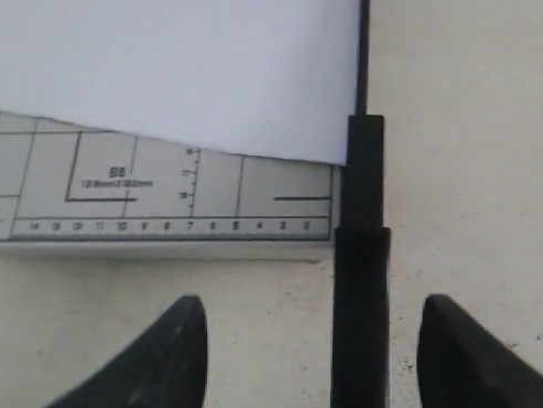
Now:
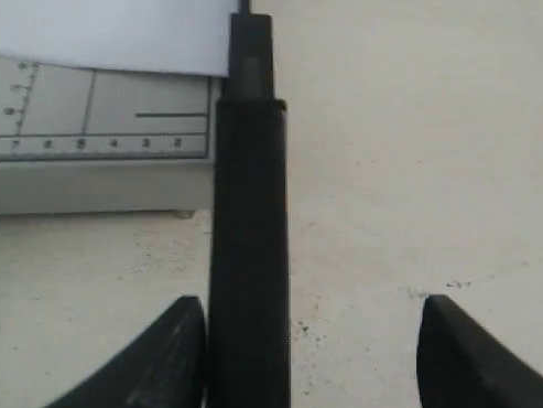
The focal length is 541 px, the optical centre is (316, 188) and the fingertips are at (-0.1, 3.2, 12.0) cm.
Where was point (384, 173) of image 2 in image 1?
[487, 226]
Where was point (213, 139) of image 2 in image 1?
[334, 224]
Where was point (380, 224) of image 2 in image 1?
[479, 276]
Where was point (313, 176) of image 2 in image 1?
[421, 227]
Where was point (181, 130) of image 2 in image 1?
[309, 213]
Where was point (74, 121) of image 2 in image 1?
[230, 204]
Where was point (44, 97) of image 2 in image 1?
[207, 181]
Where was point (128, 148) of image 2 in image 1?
[270, 230]
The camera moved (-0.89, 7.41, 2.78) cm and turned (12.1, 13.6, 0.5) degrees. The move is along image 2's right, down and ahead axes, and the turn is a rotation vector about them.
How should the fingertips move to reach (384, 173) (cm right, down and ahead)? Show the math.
Same point in image 1: (487, 226)
Lens distortion: small
Without the rotation = (487, 226) rotated by (-12.1, -13.6, -0.5) degrees = (357, 339)
Parallax in y = 339 - 173 = 166 px
Pixels from centre = 339 - 188 = 151 px
Depth = (focal length · move down - pixels from centre · move ahead) / parallax = (541 · 7.41 - 151 · 2.78) / 166 = (4008.81 - 419.78) / 166 = 3589.03 / 166 = 21.6 cm
Right of the camera = (x - centre x) · depth / focal length = (384 - 316) · 21.6 / 541 = 2.7 cm
Down from the camera = (y - centre y) · depth / focal length = (173 - 188) · 21.6 / 541 = -0.6 cm
Offset = (right, down, depth) - fingertips = (2.7, -0.6, 21.6) - (-0.1, 3.2, 12.0) = (2.8, -3.8, 9.6) cm
Would the fingertips close on that exact spot? no
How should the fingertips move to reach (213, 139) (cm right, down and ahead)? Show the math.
Same point in image 1: (334, 224)
Lens distortion: small
Without the rotation = (334, 224) rotated by (-12.1, -13.6, -0.5) degrees = (203, 345)
Parallax in y = 345 - 139 = 206 px
Pixels from centre = 345 - 188 = 157 px
Depth = (focal length · move down - pixels from centre · move ahead) / parallax = (541 · 7.41 - 157 · 2.78) / 206 = (4008.81 - 436.46) / 206 = 3572.35 / 206 = 17.3 cm
Right of the camera = (x - centre x) · depth / focal length = (213 - 316) · 17.3 / 541 = -3.3 cm
Down from the camera = (y - centre y) · depth / focal length = (139 - 188) · 17.3 / 541 = -1.6 cm
Offset = (right, down, depth) - fingertips = (-3.3, -1.6, 17.3) - (-0.1, 3.2, 12.0) = (-3.2, -4.8, 5.3) cm
Would the fingertips close on that exact spot? no
